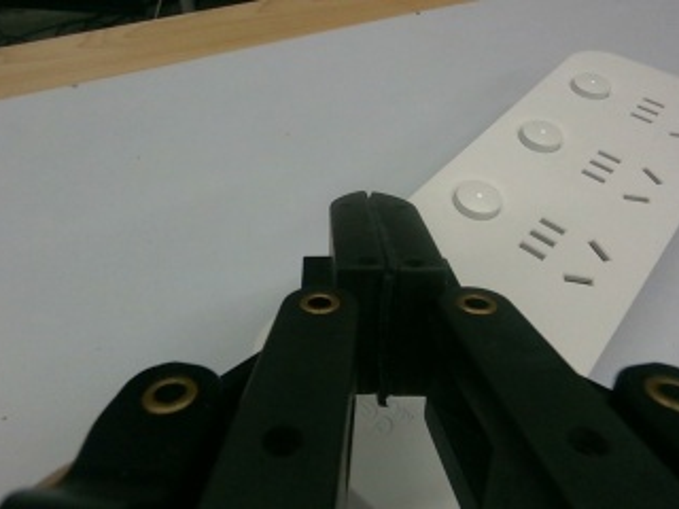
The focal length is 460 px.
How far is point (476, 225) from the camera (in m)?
0.138
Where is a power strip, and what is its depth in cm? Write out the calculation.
Position in the image: (565, 213)
Edges: (486, 132), (666, 243)
Size in pixels = √((666 - 486)² + (243 - 132)²) = 211 px
Physical size ≈ 6.7 cm
Depth = focal length × physical size / size in pixels = 460 × 6.7 / 211 = 14.6 cm
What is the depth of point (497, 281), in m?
0.125
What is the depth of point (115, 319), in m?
0.153
